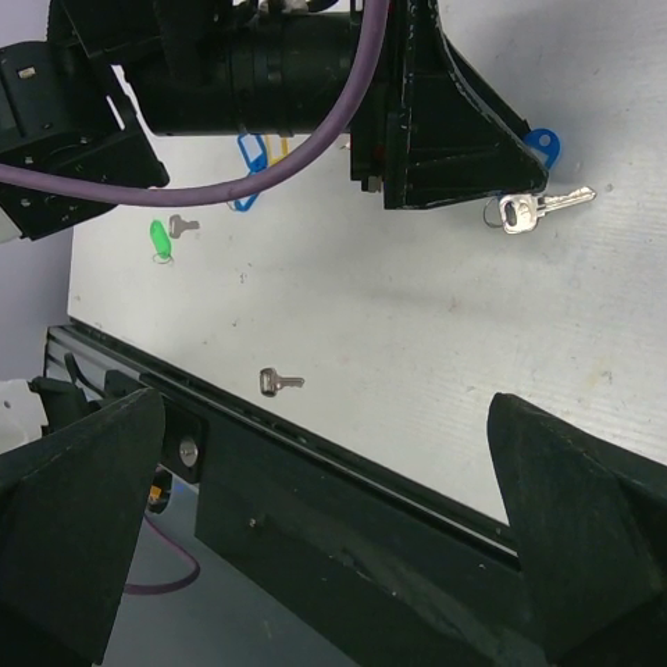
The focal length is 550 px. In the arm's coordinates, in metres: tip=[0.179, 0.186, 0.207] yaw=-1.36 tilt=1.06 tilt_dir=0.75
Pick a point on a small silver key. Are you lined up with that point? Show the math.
Small silver key: at (273, 382)
Going straight down, the gripper lands at: (583, 361)
Offset right in the image: about -0.256 m
Offset up in the image: about -0.032 m
Image right, in the arm's axes = (cos(yaw), sin(yaw)) = (cos(-1.36), sin(-1.36)) = (0.209, -0.978)
Image up, in the arm's axes = (-sin(yaw), cos(yaw)) = (0.978, 0.209)
Move = offset right * image right + offset up * image up = -0.256 * (0.209, -0.978) + (-0.032) * (0.978, 0.209) = (-0.085, 0.244) m
Target = tip + move = (0.179, 0.186) + (-0.085, 0.244) = (0.094, 0.430) m
Distance to move = sqrt((-0.085)^2 + 0.244^2) = 0.258 m
Lined up (within 0.02 m)? 0.258 >= 0.02, so no
